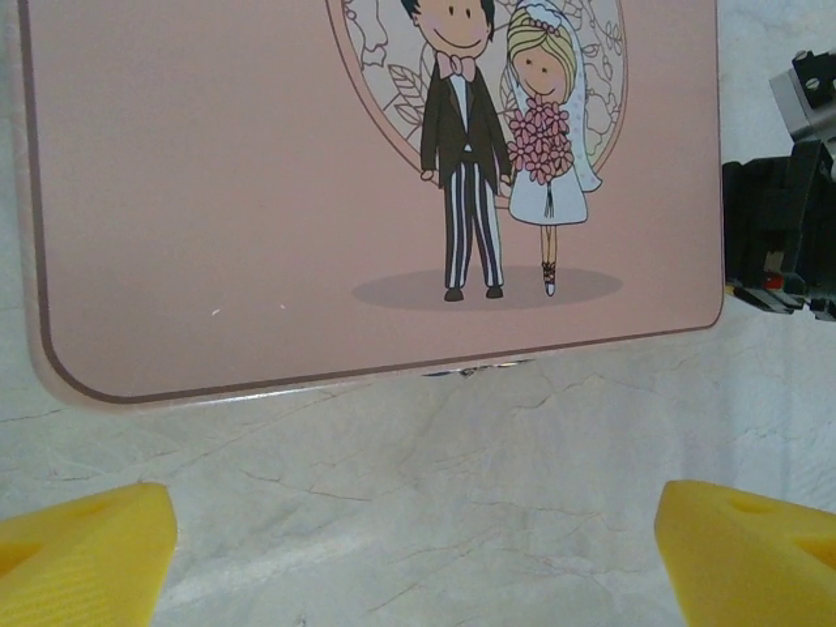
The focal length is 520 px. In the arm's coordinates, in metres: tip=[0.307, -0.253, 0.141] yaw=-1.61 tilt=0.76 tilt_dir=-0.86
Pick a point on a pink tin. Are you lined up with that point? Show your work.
Pink tin: at (261, 196)
Spot straight below the gripper: (228, 419)
Offset right in the picture ≈ -0.016 m (measured in the arm's xy plane; from this camera angle, the point appears right of the landing spot)
Offset up in the picture ≈ 0.062 m
Picture right, in the arm's axes = (cos(yaw), sin(yaw)) = (cos(-1.61), sin(-1.61)) = (-0.039, -0.999)
Picture up, in the arm's axes = (-sin(yaw), cos(yaw)) = (0.999, -0.039)
Move = offset right × picture right + offset up × picture up = -0.016 × (-0.039, -0.999) + 0.062 × (0.999, -0.039) = (0.063, 0.014) m
Target = tip + move = (0.307, -0.253) + (0.063, 0.014) = (0.370, -0.239) m
Length of the move = √(0.063² + 0.014²) = 0.065 m
Lined up (within 0.02 m)? 0.065 ≥ 0.02, so no
